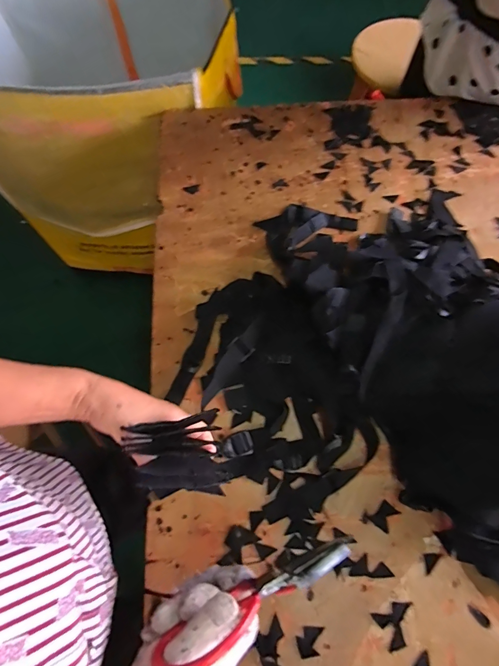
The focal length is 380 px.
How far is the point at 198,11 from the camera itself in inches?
41.32

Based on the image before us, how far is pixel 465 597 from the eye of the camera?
468 millimetres

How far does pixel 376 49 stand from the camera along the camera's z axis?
1.03 metres

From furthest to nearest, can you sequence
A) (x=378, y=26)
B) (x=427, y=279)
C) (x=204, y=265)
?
1. (x=378, y=26)
2. (x=204, y=265)
3. (x=427, y=279)

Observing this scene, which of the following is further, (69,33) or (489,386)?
(69,33)

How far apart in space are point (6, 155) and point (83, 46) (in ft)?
1.82

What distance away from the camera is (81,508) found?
0.43m

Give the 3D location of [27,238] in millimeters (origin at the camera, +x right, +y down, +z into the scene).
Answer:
(-889, -376, 1511)

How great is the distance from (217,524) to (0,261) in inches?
57.93

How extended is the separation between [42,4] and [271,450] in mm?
1352

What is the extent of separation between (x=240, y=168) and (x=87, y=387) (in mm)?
516

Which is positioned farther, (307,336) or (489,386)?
(307,336)

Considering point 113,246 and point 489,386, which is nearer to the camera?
point 489,386

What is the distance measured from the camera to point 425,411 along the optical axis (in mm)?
495

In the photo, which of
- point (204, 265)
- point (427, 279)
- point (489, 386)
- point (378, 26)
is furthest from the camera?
point (378, 26)

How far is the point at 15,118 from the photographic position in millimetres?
778

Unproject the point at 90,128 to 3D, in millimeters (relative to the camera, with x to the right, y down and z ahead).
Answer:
(-335, -431, 795)

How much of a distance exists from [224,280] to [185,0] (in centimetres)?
92.1

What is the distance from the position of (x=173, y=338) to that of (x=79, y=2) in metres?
1.10

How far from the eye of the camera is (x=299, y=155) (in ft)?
2.36

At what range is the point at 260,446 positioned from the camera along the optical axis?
1.711 feet

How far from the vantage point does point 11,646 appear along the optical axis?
211 millimetres

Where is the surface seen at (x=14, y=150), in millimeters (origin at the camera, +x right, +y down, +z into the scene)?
(-527, -409, 847)
